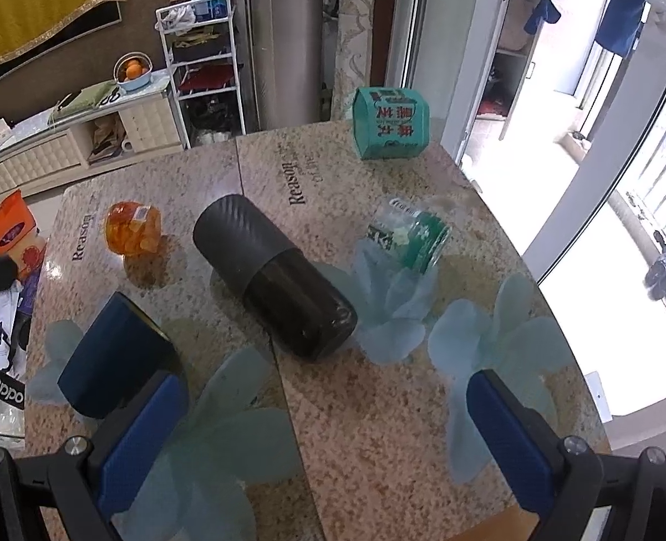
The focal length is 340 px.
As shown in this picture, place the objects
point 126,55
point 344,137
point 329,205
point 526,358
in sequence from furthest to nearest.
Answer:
1. point 126,55
2. point 344,137
3. point 329,205
4. point 526,358

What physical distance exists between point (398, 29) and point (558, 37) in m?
1.114

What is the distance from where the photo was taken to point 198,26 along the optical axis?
109.6 centimetres

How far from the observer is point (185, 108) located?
1.468 meters

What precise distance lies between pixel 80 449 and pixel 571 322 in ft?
5.363

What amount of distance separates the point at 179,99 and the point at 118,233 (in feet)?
4.546

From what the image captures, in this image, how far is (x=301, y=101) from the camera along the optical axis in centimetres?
153.9

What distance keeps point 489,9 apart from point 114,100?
161.6 centimetres

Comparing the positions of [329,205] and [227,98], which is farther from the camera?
[227,98]

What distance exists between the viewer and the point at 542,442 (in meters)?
0.069

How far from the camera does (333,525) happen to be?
0.230 metres

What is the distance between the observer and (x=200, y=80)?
1.415 metres

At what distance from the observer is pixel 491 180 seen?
1.664m

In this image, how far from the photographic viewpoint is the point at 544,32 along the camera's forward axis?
1.272m

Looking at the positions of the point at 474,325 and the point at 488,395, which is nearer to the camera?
the point at 488,395

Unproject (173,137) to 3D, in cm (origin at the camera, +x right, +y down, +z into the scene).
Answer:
(-80.8, -68.4, 150.7)

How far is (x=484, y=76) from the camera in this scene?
813mm

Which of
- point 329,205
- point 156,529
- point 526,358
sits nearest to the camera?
point 156,529

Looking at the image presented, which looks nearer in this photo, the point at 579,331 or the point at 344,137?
the point at 344,137

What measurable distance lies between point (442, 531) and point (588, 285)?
1.619 metres

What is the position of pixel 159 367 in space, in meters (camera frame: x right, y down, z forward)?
(-0.174, 0.097, 0.301)

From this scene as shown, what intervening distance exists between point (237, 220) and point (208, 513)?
0.273m

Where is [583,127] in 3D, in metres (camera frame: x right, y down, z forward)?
(1.886, -1.075, 1.875)
